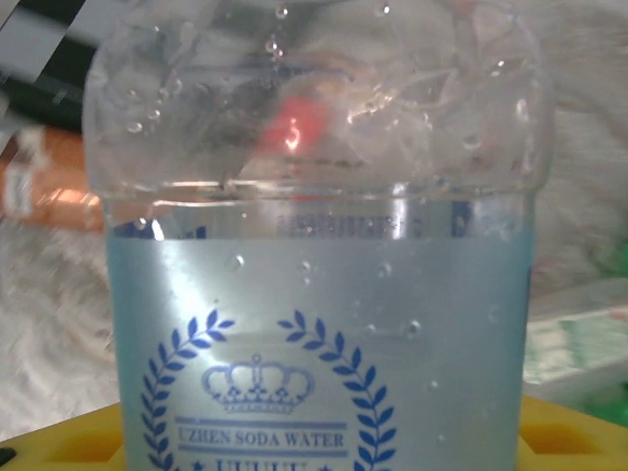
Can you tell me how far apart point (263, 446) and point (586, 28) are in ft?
1.439

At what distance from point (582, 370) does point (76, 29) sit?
380 mm

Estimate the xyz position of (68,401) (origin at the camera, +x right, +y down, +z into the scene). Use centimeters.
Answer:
(-15.7, 10.6, 26.5)

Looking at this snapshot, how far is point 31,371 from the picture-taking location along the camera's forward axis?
0.269m

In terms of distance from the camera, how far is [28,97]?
0.273m

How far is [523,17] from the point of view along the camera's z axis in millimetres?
355

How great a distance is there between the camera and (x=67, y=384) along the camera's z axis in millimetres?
268

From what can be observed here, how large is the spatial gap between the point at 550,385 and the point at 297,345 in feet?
0.763

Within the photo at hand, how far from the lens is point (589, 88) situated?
34.0cm

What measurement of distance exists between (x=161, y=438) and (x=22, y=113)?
0.324 m

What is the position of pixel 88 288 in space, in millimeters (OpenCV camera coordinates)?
(-153, 36, 284)

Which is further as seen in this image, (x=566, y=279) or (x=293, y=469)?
(x=566, y=279)

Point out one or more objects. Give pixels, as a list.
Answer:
- clear soda-water bottle (316, 309)

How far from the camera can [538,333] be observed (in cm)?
22.8

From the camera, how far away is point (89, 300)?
282 mm

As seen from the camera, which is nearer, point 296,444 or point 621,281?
point 296,444

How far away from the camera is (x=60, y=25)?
28.8 centimetres

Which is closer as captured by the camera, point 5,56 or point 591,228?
point 5,56
